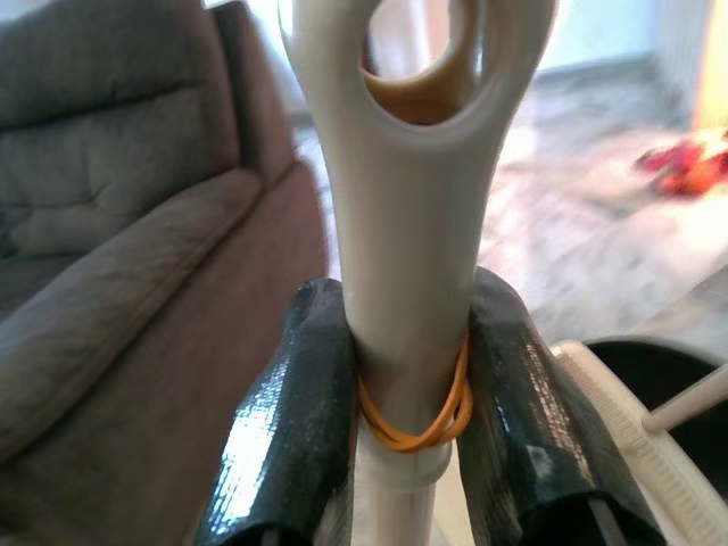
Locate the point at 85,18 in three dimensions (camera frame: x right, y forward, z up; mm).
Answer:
(-525, 860, 472)

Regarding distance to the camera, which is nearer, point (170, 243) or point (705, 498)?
point (705, 498)

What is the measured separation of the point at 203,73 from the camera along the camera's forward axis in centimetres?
88.7

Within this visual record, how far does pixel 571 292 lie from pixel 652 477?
2.370 ft

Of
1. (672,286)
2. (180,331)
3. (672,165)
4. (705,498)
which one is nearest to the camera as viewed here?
(705,498)

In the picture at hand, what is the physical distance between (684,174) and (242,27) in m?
1.314

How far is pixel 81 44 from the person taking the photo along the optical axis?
2.881 ft

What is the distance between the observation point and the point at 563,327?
110.2 centimetres

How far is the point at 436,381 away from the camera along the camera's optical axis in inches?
3.03

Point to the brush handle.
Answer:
(410, 229)

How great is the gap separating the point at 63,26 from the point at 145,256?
0.481 m

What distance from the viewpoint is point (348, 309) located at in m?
0.074

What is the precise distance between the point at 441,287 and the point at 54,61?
1.134 metres

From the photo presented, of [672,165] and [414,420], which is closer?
[414,420]

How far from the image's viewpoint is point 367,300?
2.72 inches

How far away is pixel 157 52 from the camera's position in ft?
2.808

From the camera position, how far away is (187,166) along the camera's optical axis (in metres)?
0.912

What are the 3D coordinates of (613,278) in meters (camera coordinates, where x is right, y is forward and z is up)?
(0.637, 1.198, -0.016)
